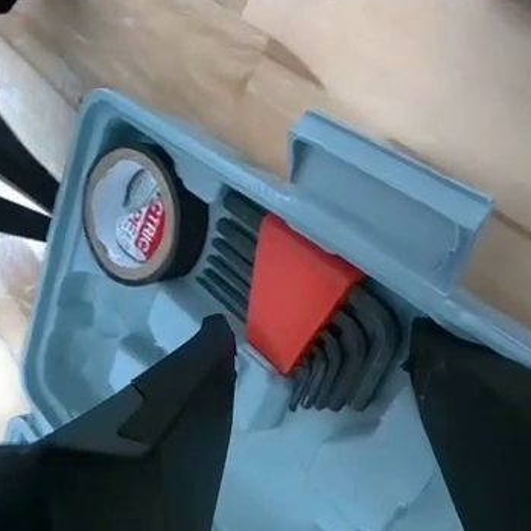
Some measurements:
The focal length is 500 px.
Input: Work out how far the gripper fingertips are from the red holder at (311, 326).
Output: 0.3 in
